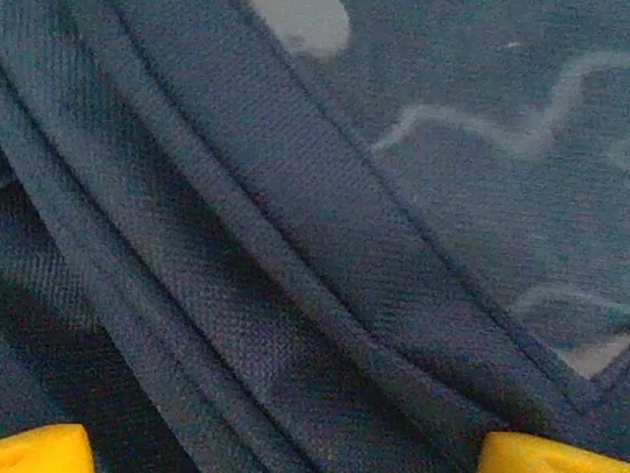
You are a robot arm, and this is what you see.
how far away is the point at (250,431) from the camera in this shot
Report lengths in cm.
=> Approximately 9.4 cm.
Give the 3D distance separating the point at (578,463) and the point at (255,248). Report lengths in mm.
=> approx 52 mm
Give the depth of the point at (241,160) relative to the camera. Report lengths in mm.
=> The point at (241,160) sits about 100 mm away.
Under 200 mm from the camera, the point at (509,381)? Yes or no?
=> Yes
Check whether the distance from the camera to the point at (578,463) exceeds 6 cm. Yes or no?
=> Yes
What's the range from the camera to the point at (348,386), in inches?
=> Looks like 3.9 in.
